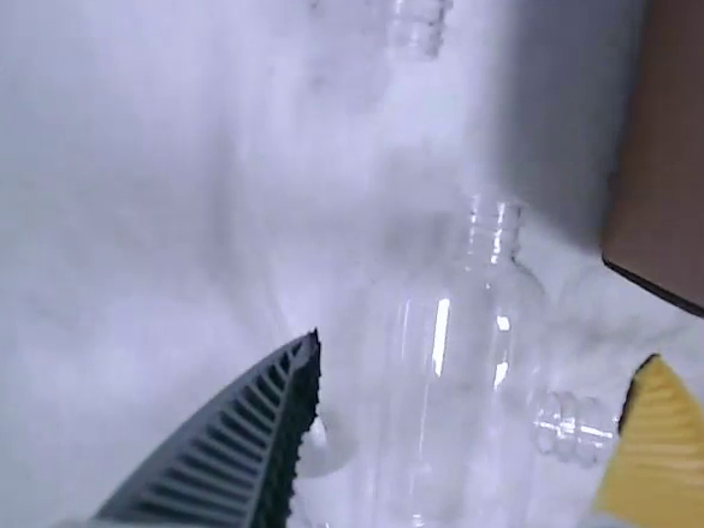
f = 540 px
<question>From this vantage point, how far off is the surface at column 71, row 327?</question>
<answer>About 6 in from the camera.</answer>
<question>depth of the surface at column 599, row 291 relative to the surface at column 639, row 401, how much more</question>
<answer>Roughly 2 in farther from the camera.</answer>
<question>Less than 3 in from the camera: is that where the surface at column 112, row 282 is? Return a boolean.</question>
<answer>false</answer>
